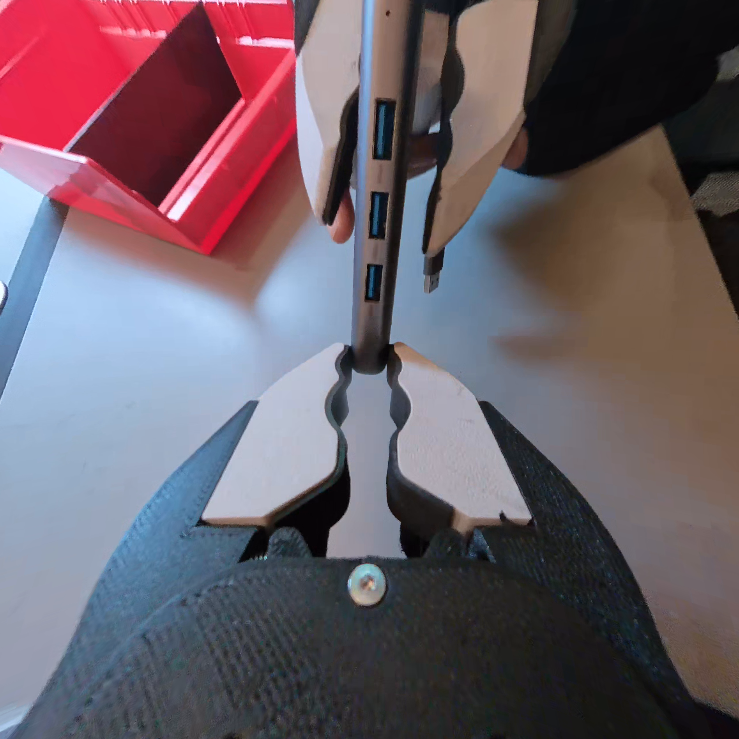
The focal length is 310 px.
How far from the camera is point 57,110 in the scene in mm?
347

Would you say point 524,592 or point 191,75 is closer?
point 524,592

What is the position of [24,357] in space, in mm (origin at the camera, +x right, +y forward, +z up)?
(-320, 292, 11)

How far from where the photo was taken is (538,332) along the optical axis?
0.21 m

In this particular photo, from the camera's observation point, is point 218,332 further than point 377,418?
Yes

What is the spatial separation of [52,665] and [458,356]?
0.33 meters

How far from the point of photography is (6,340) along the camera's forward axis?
0.998 ft

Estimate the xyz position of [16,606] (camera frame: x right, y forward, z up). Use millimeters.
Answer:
(-245, 218, -165)

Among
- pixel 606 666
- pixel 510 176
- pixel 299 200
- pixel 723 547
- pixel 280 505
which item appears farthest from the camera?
pixel 299 200

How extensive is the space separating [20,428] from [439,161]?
1.238 ft

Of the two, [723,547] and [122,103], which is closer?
[723,547]

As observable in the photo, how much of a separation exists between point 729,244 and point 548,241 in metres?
0.11

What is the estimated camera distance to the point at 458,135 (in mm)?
106

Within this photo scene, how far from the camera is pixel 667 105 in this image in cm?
22.7

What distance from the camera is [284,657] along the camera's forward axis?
42mm

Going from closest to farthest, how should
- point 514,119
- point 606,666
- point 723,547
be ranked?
point 606,666 → point 514,119 → point 723,547

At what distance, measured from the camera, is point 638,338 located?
0.19 meters

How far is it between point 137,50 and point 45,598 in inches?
20.94

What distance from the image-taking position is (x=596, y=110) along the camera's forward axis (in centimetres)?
22.3

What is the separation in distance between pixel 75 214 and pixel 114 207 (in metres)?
0.14

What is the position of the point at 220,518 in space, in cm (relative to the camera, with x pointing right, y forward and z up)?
(-3.0, 6.3, -3.0)

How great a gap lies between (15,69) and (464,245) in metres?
0.48

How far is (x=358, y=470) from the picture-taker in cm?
20.2
